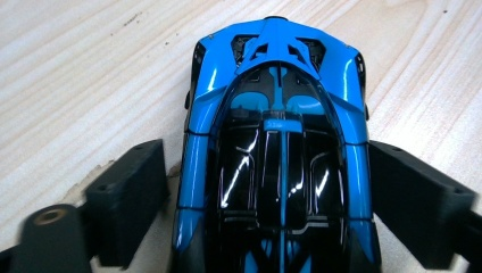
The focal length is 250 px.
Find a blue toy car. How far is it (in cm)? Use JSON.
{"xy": [275, 213], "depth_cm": 6.5}
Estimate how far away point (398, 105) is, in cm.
11.3
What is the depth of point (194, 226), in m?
0.068
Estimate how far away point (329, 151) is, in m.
0.080
